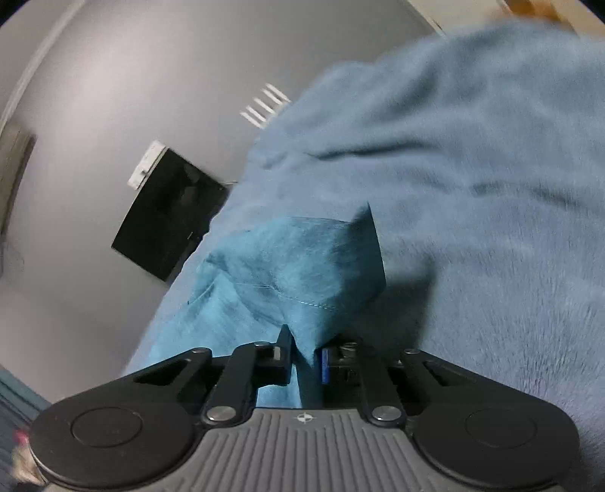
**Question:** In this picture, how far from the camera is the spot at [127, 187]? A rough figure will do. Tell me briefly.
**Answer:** That's 1.59 m.

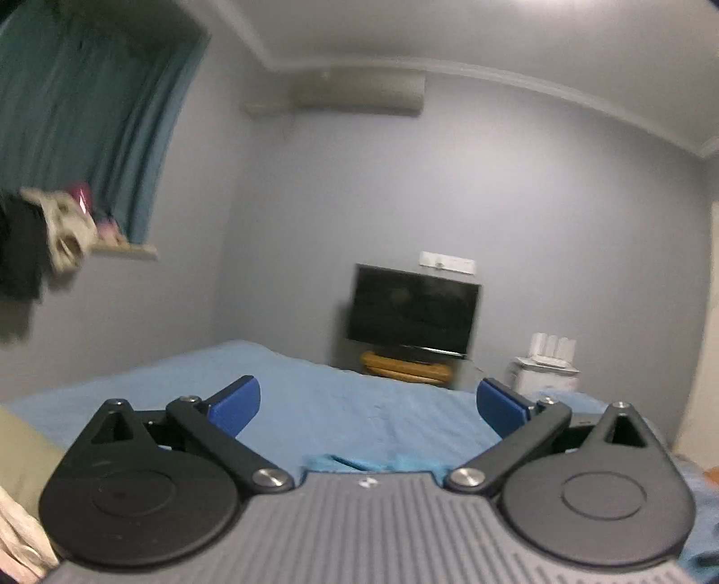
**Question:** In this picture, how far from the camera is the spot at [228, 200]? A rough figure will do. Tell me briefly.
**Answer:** That's 2.41 m.

